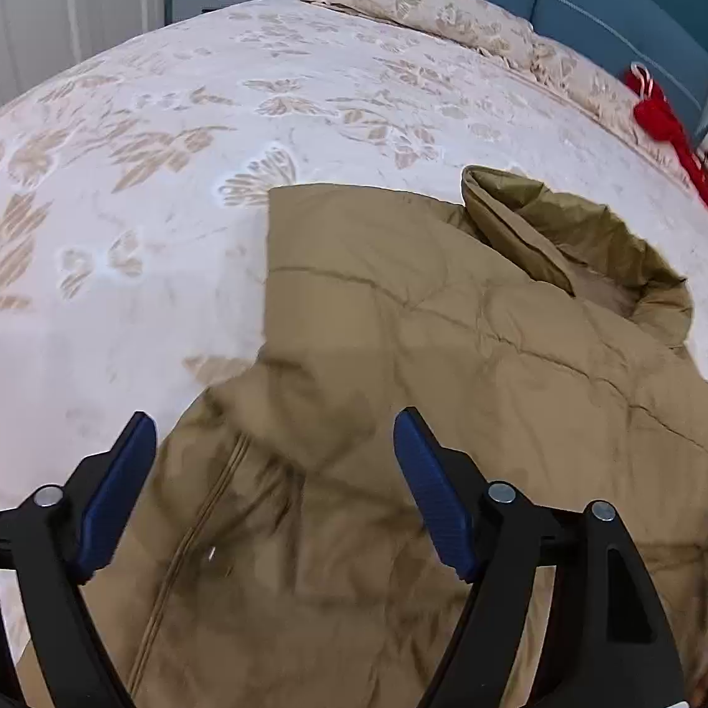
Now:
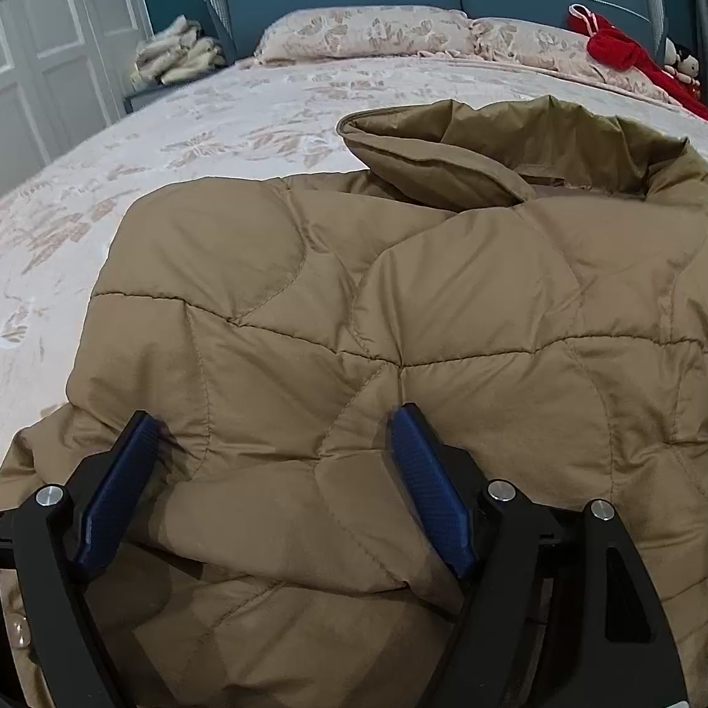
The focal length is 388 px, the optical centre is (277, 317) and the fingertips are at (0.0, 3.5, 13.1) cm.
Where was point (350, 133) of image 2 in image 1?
[469, 181]
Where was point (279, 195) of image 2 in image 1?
[422, 219]
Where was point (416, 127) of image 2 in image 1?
[512, 193]
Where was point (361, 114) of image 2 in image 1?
[479, 167]
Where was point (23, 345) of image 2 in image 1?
[144, 283]
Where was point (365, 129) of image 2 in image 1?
[479, 182]
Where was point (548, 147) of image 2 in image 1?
[587, 238]
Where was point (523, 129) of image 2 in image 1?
[578, 223]
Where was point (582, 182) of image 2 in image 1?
[599, 269]
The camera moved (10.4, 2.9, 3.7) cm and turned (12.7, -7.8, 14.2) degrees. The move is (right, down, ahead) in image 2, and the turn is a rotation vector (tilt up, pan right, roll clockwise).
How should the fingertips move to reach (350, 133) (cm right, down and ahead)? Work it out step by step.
Match in image 1: (469, 181)
Lens distortion: too large to triangulate
Depth by eye: about 19.6 cm
Right of the camera: about 4.1 cm
Down from the camera: about -10.3 cm
Offset = (right, down, depth) - fingertips = (4.1, -10.3, 19.6) - (0.0, 3.5, 13.1) = (4.1, -13.8, 6.5) cm
Between the fingers? no
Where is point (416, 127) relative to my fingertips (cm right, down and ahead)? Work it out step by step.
Match in image 1: (512, 193)
Lens distortion: too large to triangulate
Depth by eye: about 19.9 cm
Right of the camera: about 8.3 cm
Down from the camera: about -11.3 cm
Offset = (right, down, depth) - fingertips = (8.3, -11.3, 19.9) - (0.0, 3.5, 13.1) = (8.3, -14.8, 6.8) cm
Between the fingers? no
